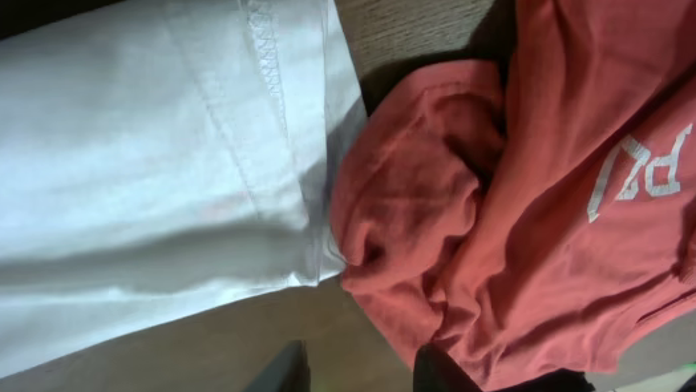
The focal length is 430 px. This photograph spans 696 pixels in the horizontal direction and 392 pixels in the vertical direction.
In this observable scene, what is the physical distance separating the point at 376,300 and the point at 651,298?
0.191m

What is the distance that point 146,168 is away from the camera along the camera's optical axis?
0.144 metres

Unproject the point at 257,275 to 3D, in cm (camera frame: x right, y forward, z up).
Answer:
(-3.7, 17.8, -3.3)

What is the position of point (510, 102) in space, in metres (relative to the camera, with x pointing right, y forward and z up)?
(0.060, 0.158, 0.034)

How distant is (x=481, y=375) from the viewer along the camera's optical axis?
0.889ft

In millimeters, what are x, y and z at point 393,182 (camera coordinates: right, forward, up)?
(17, 156, 5)

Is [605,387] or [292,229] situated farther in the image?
[605,387]

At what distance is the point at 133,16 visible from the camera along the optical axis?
114 millimetres

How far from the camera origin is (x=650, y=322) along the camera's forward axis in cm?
28.7

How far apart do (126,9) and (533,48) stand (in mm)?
125

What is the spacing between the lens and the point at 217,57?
0.121m

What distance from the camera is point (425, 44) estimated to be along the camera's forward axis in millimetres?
154

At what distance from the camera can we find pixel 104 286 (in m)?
0.170

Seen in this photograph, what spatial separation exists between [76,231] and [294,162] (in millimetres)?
83

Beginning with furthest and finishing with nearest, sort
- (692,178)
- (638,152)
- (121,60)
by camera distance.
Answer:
(692,178), (638,152), (121,60)

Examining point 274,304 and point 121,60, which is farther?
point 274,304

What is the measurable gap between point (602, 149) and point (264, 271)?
14.7cm

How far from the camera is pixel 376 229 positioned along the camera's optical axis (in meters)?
0.156

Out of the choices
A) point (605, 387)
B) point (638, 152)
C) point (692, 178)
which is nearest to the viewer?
point (638, 152)

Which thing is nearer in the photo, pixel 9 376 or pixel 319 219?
pixel 319 219

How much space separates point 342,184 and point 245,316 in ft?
0.328

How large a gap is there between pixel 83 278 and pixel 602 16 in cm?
21.5

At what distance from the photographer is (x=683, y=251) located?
0.250m
